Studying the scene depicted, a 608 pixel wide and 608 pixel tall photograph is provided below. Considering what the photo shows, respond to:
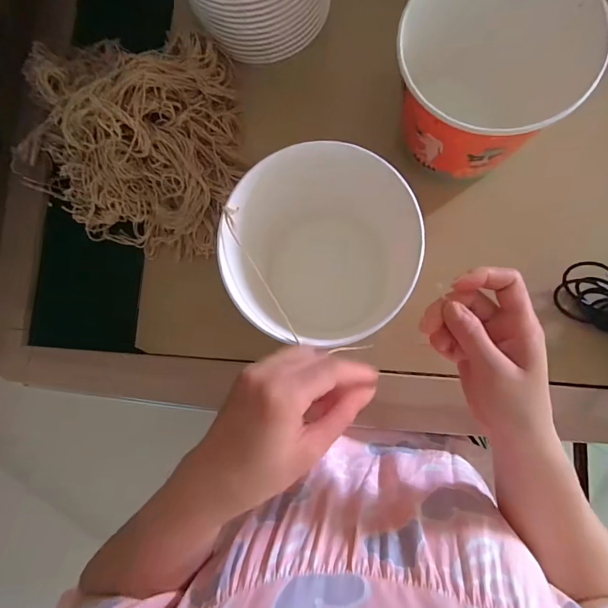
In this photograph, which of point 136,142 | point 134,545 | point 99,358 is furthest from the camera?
point 99,358

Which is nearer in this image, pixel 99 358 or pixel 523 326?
pixel 523 326

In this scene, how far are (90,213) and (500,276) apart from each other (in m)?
0.441

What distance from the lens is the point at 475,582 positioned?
0.826 feet

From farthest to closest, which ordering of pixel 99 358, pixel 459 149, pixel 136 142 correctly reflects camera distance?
pixel 99 358 > pixel 136 142 > pixel 459 149

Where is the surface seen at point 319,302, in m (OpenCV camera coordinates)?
(0.018, -0.002, 0.447)

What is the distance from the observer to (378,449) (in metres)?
0.425

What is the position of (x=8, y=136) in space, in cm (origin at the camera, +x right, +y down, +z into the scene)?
(-42.8, -24.4, 57.4)

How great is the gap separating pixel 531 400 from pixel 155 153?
40.8cm

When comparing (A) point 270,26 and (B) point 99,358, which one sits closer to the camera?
(A) point 270,26

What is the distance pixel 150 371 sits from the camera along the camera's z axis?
54.7 cm

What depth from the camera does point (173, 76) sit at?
1.364 ft

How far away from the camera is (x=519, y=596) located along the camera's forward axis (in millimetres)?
245

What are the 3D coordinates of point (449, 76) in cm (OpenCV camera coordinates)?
(16.2, -25.4, 42.6)

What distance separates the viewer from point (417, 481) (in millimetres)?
352

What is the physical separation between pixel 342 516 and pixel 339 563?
0.143 ft

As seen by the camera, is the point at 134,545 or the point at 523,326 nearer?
the point at 523,326

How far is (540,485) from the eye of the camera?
0.283m

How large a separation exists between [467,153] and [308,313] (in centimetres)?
23.0

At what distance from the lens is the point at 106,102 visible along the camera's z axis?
0.381m

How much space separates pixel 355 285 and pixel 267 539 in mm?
257

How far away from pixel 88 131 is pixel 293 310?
0.934ft

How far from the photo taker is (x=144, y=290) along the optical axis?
0.464 meters
